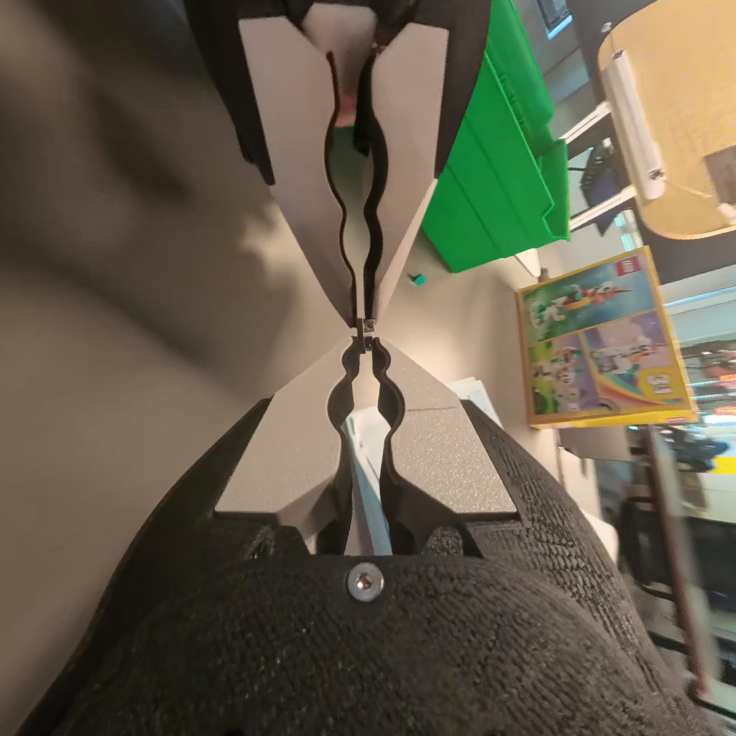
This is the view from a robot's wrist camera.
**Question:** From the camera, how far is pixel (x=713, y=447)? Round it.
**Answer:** 479cm

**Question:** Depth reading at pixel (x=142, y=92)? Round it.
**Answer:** 14cm

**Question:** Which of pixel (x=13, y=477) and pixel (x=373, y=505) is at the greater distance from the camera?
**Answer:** pixel (x=373, y=505)

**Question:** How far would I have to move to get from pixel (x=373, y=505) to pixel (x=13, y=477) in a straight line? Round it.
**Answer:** 14cm

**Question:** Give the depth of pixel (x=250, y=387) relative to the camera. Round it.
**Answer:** 15cm

